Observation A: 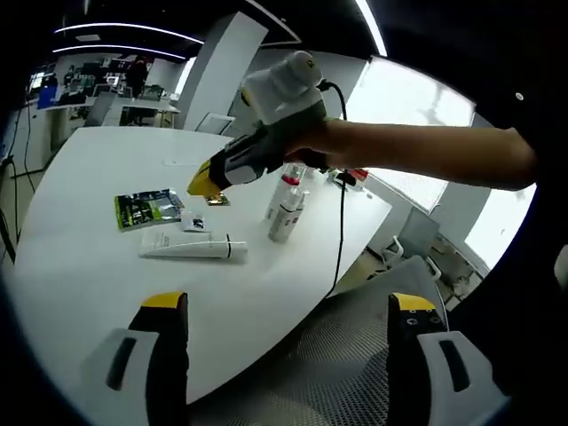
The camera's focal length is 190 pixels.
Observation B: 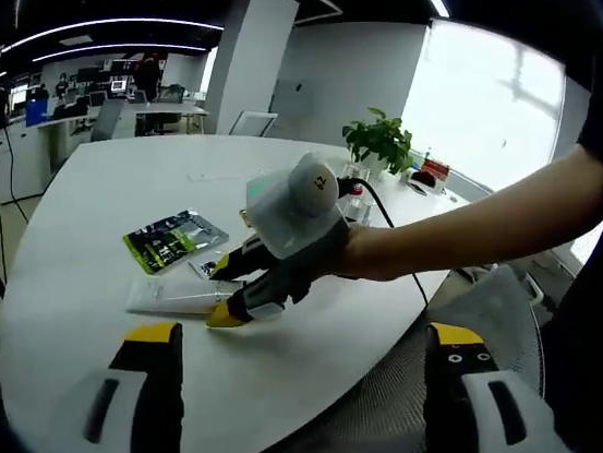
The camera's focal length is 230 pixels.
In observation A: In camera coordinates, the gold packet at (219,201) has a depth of 464 millimeters.
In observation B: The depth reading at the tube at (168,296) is 235 millimeters.
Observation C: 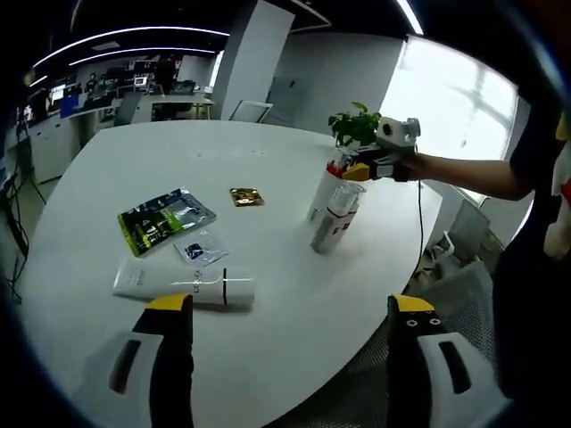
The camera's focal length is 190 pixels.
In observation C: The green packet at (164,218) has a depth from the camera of 270 millimeters.
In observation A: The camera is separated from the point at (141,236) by 252 millimeters.
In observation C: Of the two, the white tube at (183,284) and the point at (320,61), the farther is the point at (320,61).
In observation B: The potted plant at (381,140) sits 992 millimeters from the camera.
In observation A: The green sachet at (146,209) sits 304 millimeters from the camera.
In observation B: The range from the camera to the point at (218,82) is 2442 millimeters.
